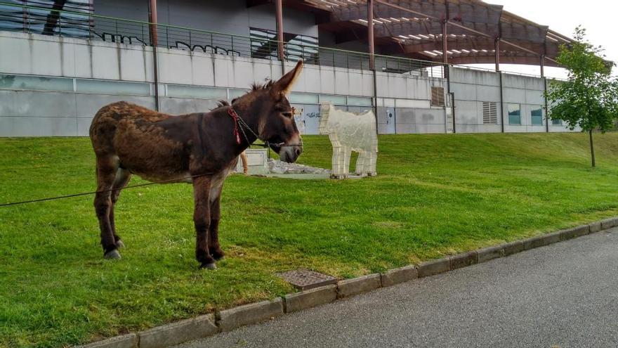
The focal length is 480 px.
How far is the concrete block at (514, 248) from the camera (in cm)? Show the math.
Opposite edges: (503, 250), (524, 245)
Real size: about 37.1 cm
Size in the image = sqrt((524 - 503)^2 + (250 - 245)^2) = 22 px
Distance from the camera = focal length * real size / size in the image = 480 * 37.1 / 22 = 809.5 cm
